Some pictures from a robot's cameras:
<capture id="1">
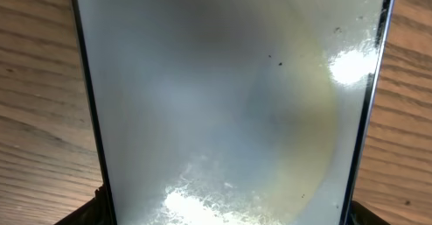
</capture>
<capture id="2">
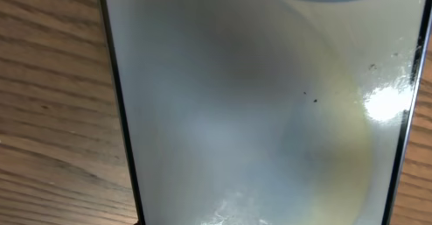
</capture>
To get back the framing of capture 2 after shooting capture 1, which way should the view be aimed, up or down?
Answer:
Up.
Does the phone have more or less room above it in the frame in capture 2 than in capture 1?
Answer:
More.
